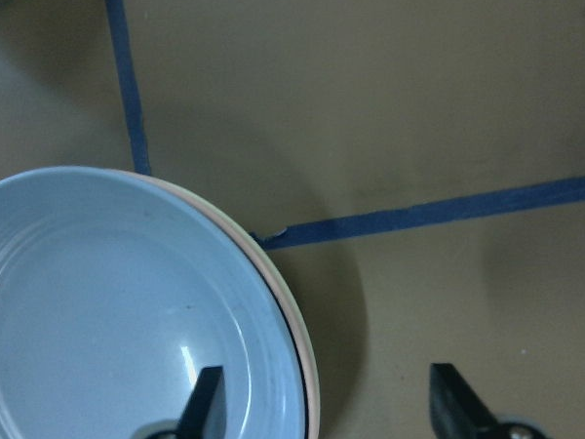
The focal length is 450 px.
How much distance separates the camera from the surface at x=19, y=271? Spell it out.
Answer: twenty-four centimetres
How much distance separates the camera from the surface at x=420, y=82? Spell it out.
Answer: twenty centimetres
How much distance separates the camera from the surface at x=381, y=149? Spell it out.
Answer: twenty centimetres
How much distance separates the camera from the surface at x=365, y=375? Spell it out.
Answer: twenty-one centimetres
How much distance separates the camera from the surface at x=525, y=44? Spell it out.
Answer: eighteen centimetres
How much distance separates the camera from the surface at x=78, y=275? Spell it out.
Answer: twenty-three centimetres
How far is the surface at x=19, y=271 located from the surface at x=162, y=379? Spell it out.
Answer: nine centimetres
